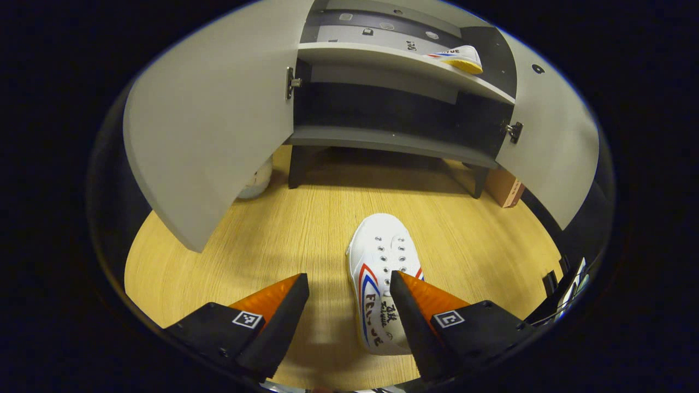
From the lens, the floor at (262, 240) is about 0.241 m away.
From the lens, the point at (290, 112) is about 0.235 m away.
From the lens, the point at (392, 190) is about 0.369 m away.
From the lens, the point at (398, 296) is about 0.116 m away.
